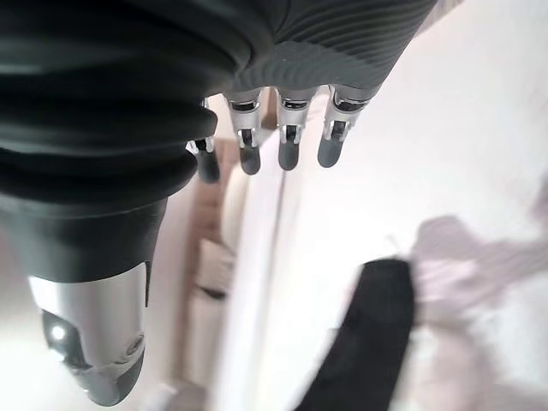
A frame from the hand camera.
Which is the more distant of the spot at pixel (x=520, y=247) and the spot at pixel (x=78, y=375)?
That's the spot at pixel (x=520, y=247).
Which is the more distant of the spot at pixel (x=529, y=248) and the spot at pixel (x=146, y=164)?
That's the spot at pixel (x=529, y=248).
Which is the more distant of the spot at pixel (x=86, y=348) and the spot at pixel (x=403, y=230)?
That's the spot at pixel (x=403, y=230).
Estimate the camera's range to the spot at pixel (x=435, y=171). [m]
It's roughly 0.388 meters from the lens.
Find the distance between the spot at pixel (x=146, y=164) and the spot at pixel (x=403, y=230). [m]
That's roughly 0.443 meters.
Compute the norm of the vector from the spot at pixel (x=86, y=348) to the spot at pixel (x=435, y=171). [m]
Approximately 0.446 meters.
